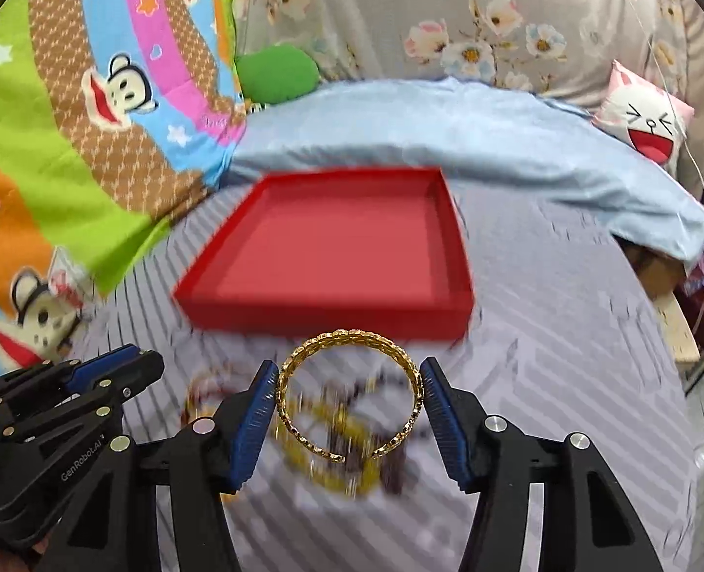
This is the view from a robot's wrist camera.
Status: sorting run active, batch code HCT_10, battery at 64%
For this image, is the spot at pixel x=219, y=188 less than 23 cm away from the camera?
No.
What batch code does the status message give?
HCT_10
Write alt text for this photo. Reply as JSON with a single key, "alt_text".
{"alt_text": "A black and blue gripper holds a gold-coloured bangle above a bed, with a red open tray and a colourful cartoon quilt behind it."}
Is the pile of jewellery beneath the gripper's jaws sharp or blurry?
Blurry
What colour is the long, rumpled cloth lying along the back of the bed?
Light blue
